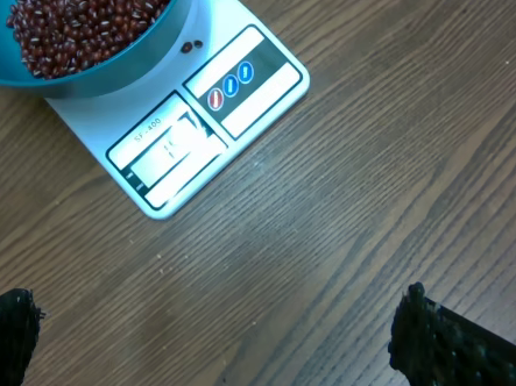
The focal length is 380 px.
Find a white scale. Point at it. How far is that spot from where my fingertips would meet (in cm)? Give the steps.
Where the fingertips would meet: pixel (217, 311), depth ≈ 9.5 cm
White scale: pixel (167, 129), depth ≈ 26.5 cm
Ahead = object depth - fingertip depth = 26.5 - 9.5 = 17.0 cm
Right of the fingertips ≈ -3.7 cm
Down from the fingertips ≈ -6.7 cm
Straight-line distance = √(ahead² + right² + down²) = √(17.0² + (-3.7)² + (-6.7)²) = 18.6 cm
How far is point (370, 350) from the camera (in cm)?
24.7
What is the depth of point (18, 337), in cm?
8.7
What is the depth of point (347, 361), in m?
0.247
